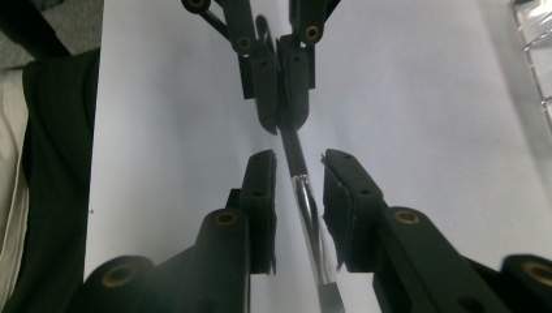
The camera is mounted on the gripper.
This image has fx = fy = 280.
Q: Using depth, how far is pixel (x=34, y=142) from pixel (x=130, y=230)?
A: about 18 cm
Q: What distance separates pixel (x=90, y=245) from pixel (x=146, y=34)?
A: about 15 cm
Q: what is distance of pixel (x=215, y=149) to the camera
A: about 19 cm
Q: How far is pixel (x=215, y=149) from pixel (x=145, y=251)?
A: about 8 cm
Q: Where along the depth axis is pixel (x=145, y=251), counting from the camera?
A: about 17 cm
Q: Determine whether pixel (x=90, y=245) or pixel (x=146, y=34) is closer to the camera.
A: pixel (x=90, y=245)
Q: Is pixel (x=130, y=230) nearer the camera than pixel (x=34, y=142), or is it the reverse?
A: pixel (x=130, y=230)
